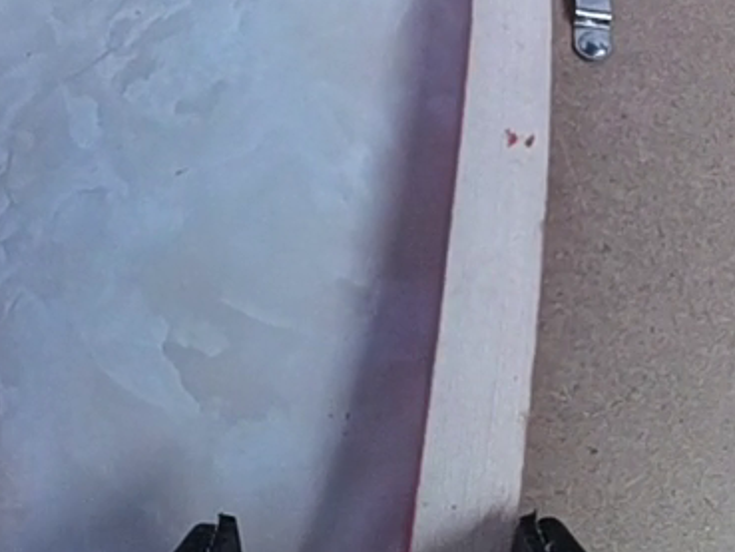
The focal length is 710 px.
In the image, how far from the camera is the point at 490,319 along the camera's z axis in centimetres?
10.8

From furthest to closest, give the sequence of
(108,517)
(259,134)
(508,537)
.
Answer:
1. (259,134)
2. (108,517)
3. (508,537)

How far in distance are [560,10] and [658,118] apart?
3.1cm

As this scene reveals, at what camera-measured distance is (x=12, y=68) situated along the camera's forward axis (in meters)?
0.146

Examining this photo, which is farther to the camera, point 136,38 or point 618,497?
point 136,38

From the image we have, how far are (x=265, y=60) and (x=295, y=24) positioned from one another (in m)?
0.011

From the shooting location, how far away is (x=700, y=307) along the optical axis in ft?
0.382

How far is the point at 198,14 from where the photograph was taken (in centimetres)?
14.9

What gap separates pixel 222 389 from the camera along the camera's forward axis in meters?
0.126

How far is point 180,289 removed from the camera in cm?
13.1

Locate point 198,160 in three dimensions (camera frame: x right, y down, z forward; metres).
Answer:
(-0.034, -0.023, 0.139)

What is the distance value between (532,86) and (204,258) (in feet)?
0.227

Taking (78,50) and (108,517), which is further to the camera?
(78,50)

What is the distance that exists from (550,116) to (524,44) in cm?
1.5

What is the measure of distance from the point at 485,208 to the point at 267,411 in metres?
0.052

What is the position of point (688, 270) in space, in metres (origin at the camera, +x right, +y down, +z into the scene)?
(0.058, 0.000, 0.119)

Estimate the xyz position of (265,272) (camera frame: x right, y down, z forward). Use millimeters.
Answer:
(-19, -1, 132)

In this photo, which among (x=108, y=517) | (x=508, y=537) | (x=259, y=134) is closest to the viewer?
(x=508, y=537)

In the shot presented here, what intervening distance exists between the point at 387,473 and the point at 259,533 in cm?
2.5

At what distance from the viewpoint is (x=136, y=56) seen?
5.74 inches

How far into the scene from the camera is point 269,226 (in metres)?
0.134

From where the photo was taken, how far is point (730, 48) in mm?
132
